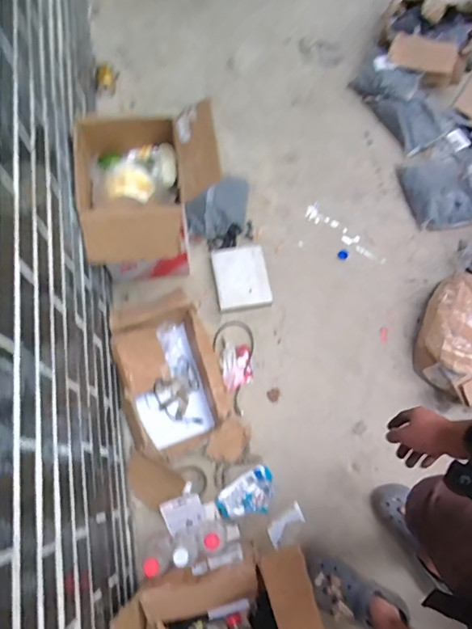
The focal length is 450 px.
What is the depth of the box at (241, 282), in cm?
132.9
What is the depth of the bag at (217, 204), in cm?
136.0
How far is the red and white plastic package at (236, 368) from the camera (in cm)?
125.0
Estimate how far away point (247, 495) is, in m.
1.143
